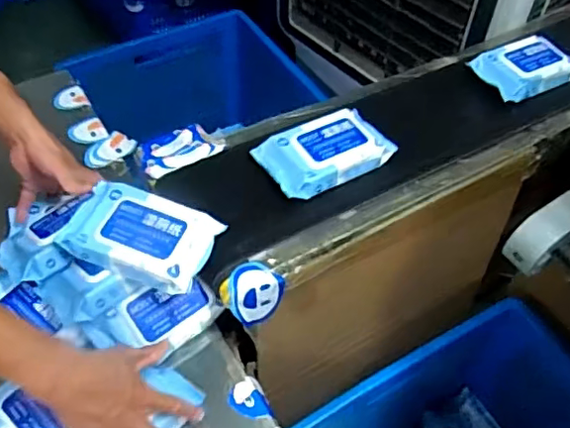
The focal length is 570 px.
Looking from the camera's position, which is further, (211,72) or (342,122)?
(211,72)

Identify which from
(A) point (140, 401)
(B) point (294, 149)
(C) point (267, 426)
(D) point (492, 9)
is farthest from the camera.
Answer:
(D) point (492, 9)

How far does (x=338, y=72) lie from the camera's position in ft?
5.10

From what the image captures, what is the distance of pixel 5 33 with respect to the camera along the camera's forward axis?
7.976 ft

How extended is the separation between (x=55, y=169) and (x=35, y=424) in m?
0.32

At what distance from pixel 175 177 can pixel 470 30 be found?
2.219ft

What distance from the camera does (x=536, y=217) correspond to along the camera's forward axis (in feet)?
2.15

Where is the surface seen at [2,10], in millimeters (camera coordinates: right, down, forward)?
(-1160, -840, 2351)

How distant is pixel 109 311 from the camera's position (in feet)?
2.34

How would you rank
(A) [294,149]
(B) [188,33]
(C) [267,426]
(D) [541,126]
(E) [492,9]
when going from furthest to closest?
1. (B) [188,33]
2. (E) [492,9]
3. (D) [541,126]
4. (A) [294,149]
5. (C) [267,426]

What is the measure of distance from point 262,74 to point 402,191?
94.5 centimetres

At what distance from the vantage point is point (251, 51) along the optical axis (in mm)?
1631

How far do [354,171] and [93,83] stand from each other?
1.12m

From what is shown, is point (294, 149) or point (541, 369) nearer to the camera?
point (294, 149)

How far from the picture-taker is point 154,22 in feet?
6.43

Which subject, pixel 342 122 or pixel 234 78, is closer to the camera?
pixel 342 122

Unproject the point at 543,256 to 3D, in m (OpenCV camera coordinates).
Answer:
(0.298, 0.048, 0.649)

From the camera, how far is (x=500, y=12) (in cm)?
104.5

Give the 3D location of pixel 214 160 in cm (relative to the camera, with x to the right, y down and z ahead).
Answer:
(-10.2, -7.9, 82.8)

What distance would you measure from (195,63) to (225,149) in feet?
3.00

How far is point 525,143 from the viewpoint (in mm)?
886

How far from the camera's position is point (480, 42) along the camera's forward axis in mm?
1095

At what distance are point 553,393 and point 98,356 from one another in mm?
918
